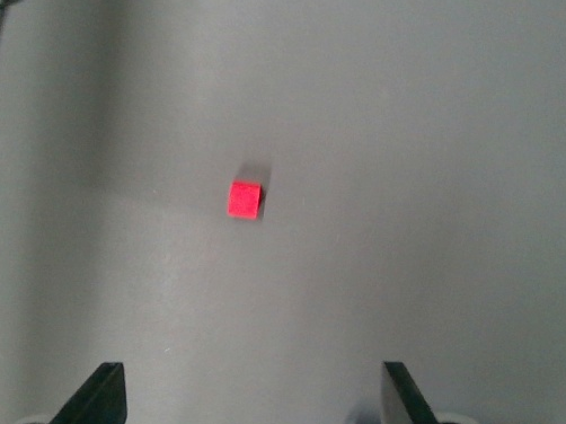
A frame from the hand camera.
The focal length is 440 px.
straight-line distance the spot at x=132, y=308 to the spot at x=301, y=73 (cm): 39
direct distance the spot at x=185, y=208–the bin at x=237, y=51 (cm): Not in view
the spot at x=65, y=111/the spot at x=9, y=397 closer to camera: spot at x=65, y=111
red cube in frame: Yes
